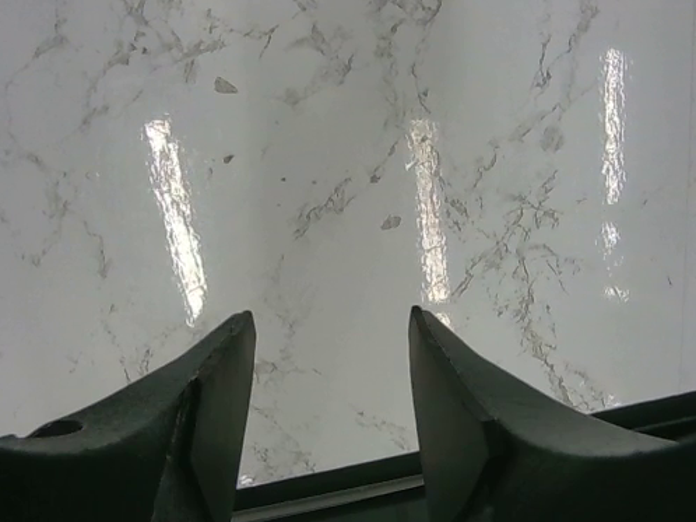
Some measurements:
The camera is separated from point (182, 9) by 23.9 cm.
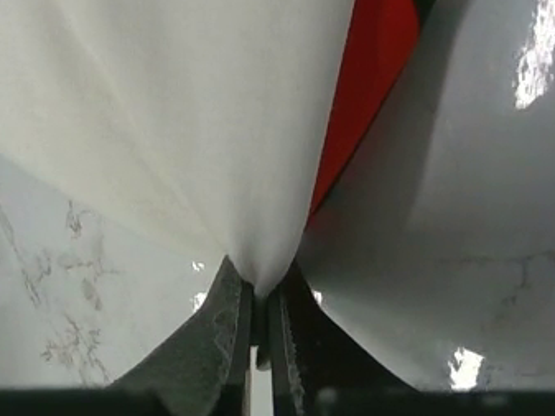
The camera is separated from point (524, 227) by 10.6 cm.
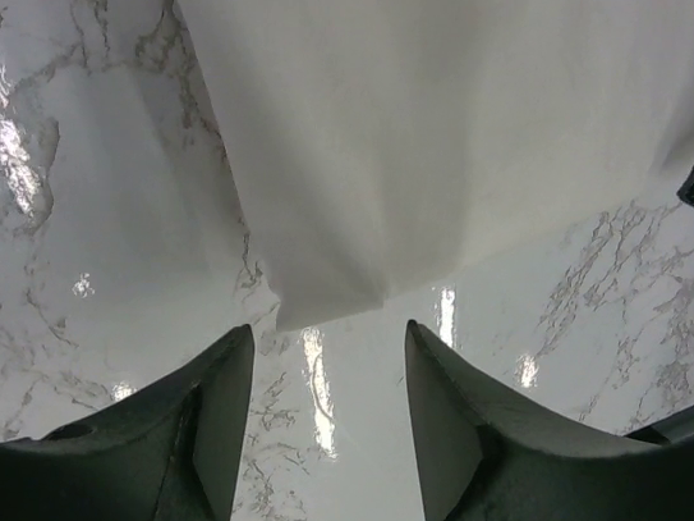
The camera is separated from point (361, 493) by 25.6 cm.
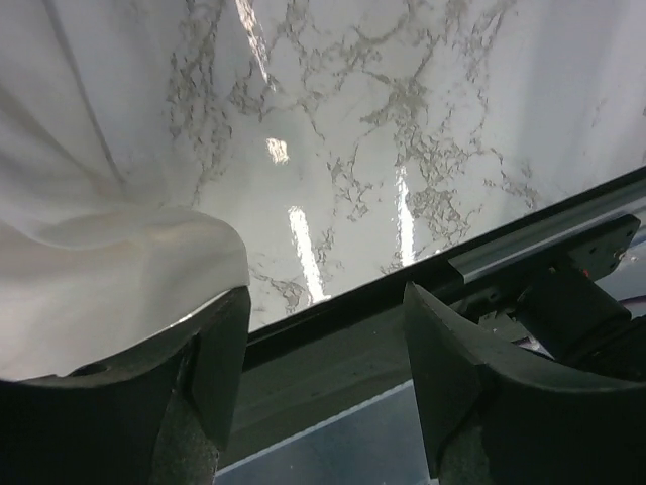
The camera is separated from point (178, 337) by 9.3 cm.
